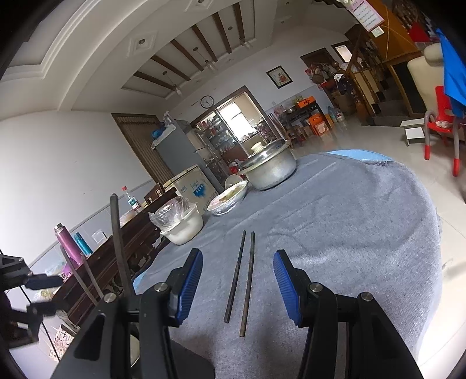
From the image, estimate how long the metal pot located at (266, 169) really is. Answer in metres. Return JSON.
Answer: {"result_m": 0.174}
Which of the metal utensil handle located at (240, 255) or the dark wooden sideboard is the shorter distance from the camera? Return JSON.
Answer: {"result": "metal utensil handle"}
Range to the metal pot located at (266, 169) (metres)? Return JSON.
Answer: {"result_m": 0.549}
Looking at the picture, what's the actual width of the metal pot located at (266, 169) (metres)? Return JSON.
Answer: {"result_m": 0.119}
